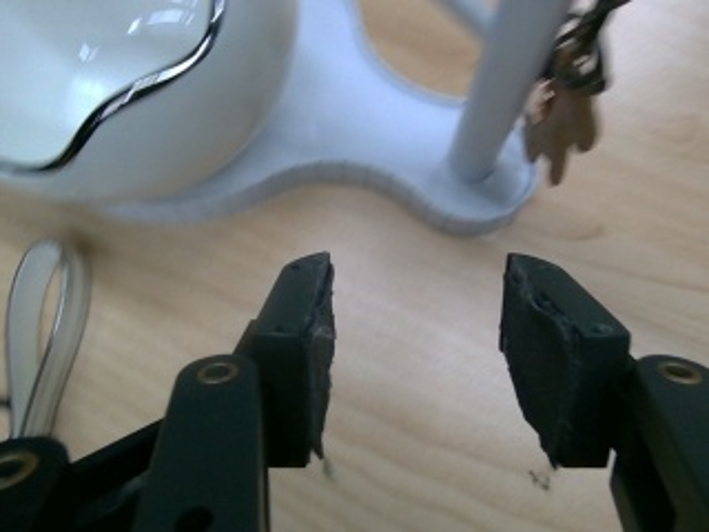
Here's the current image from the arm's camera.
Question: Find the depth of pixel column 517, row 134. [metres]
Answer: 0.206

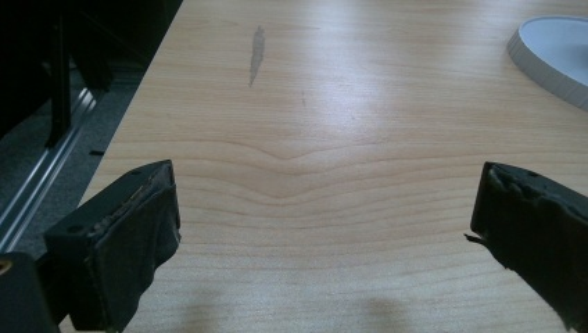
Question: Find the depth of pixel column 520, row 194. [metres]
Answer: 0.073

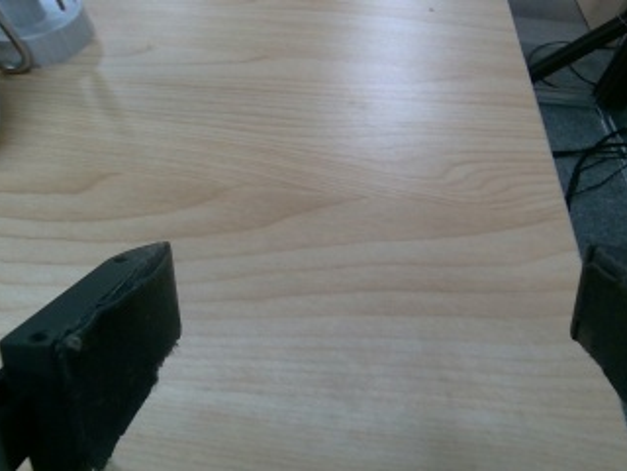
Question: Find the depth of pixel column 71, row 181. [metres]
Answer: 0.187

